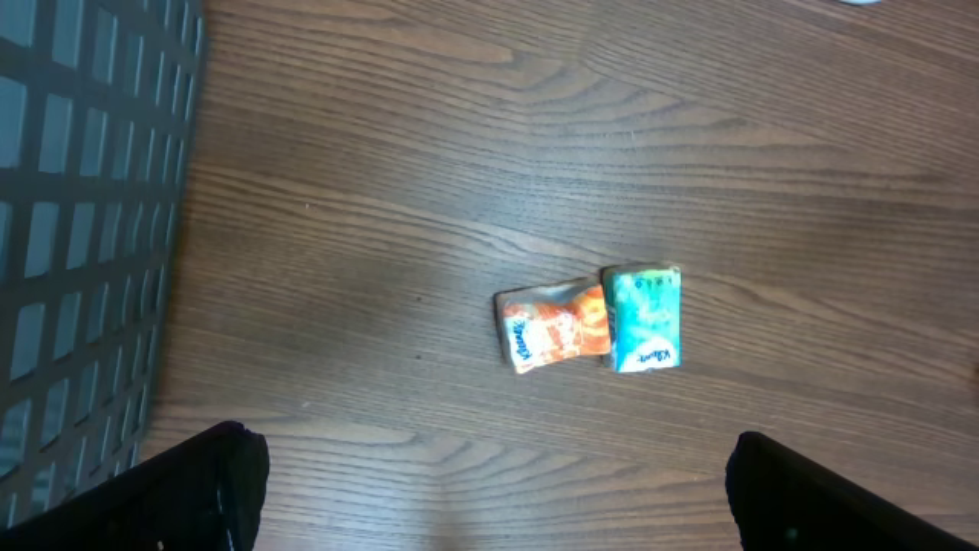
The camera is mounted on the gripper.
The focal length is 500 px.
Given the location of the green packet seen at (640, 285), what camera-frame translation (left/right, up/down, forward/back) would bring the small orange packet seen at (552, 316) to it? Use meters. Round it. Use signs: + is right and down and forward. Return JSON.

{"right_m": 0.06, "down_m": -0.02, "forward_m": 0.01}

Does the small orange packet seen at (552, 316) span more than 0.04 meters in width? Return JSON.

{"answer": true}

If the fingers spread to 0.03 meters, is the green packet seen at (640, 285) too wide for them? Return JSON.

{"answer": true}

